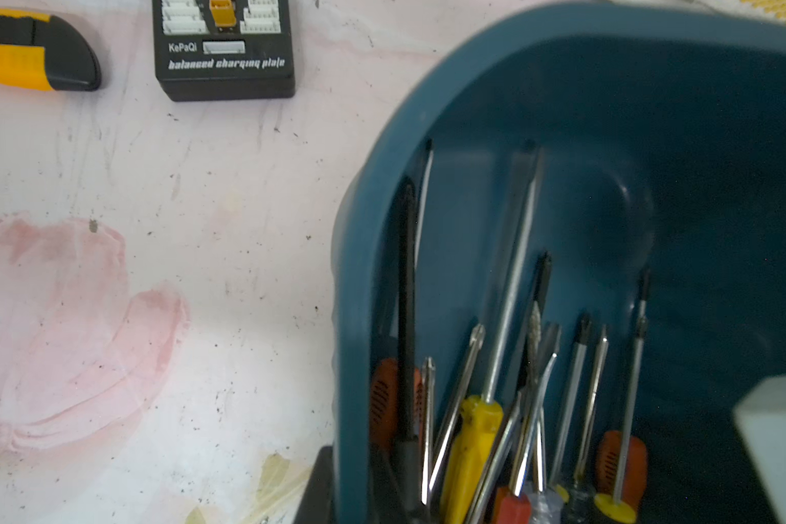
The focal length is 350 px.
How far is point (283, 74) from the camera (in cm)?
17.9
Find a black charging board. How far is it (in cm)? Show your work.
Position in the image: (215, 62)
Edges: (154, 37), (290, 32)
Size in the image = √((290 - 154)² + (37 - 32)²) = 136 px
True size ≈ 6.8 cm
Distance = focal length × true size / size in the image = 350 × 6.8 / 136 = 17.5 cm
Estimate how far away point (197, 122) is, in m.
0.19
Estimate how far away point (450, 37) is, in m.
0.21
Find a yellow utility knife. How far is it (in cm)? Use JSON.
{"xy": [0, 45], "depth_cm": 16.7}
